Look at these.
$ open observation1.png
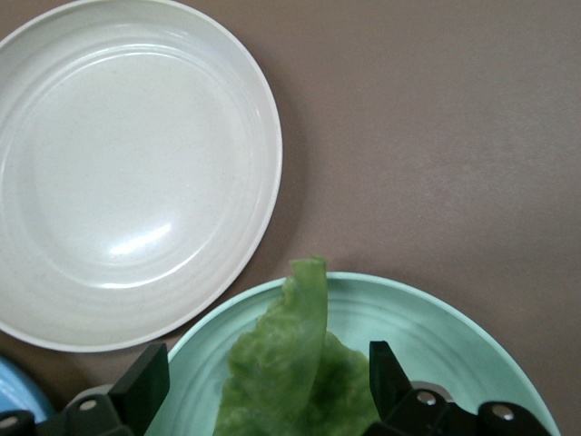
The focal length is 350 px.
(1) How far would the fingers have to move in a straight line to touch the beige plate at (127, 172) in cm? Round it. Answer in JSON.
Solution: {"result_cm": 13}
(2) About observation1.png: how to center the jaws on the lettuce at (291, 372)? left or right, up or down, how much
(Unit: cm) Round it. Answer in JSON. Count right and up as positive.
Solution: {"right_cm": 1, "up_cm": -1}
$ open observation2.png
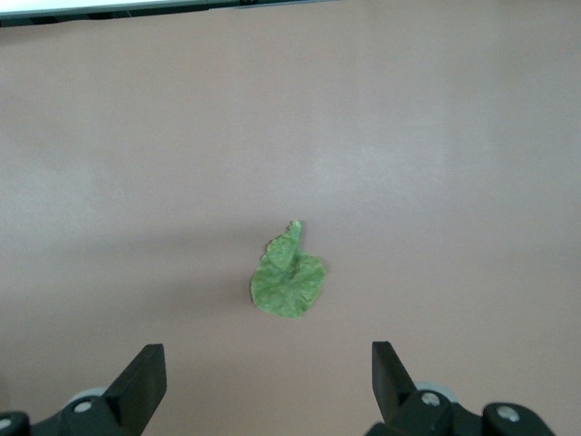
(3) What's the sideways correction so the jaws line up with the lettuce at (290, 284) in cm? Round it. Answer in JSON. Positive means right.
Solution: {"right_cm": 1}
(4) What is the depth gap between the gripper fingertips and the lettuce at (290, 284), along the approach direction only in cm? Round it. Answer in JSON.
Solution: {"result_cm": 36}
